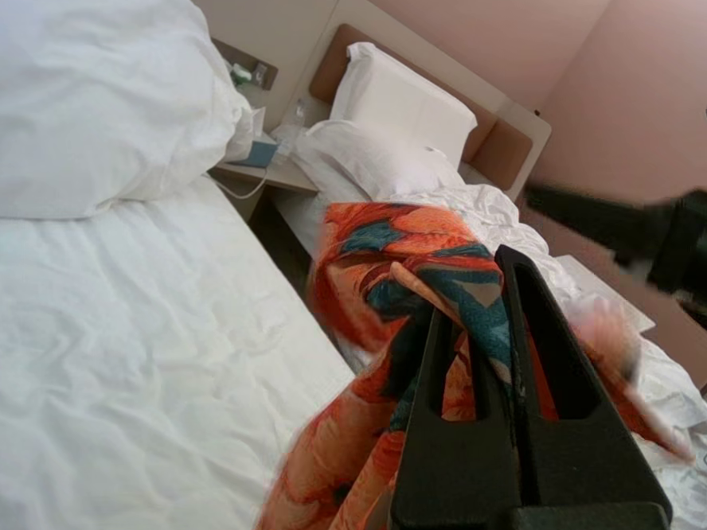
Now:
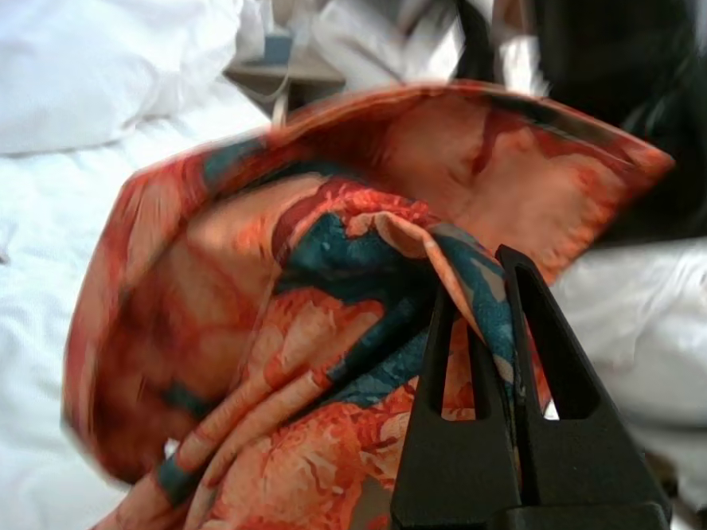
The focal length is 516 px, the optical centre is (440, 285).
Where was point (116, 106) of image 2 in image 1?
[98, 186]
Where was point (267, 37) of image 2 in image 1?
[254, 143]
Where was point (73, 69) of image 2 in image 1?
[66, 149]
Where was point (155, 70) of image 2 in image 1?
[145, 160]
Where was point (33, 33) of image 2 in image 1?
[39, 113]
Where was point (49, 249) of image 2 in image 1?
out of view
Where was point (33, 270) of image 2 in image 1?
out of view
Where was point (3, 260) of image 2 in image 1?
out of view
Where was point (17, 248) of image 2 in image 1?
out of view
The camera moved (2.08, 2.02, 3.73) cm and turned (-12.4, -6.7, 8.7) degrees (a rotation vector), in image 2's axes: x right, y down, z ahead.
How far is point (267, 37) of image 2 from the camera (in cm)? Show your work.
Match in image 1: (254, 143)
Lens distortion: small
With the camera's turn undone = (254, 143) rotated by (12.4, 6.7, -8.7) degrees = (279, 50)
Parallax in y = 50 − 37 = 13 px
Pixels from centre = 50 − 285 = -235 px
Depth = (focal length × move down − pixels from centre × move ahead) / parallax = (516 × 2.02 − (-235) × 3.73) / 13 = (1042.32 − (-876.55)) / 13 = 1918.87 / 13 = 147.6 cm
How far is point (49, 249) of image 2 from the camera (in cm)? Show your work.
Match in image 1: out of view, so can't triangulate
Estimated depth ≈ 60.7 cm
